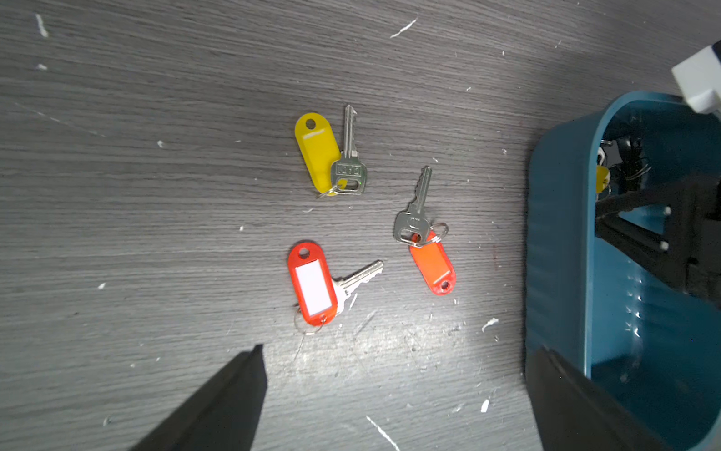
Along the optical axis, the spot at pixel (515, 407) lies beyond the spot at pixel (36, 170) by 92 millimeters.
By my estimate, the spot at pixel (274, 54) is 178 millimeters from the camera.
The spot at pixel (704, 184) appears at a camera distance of 154 millimeters.
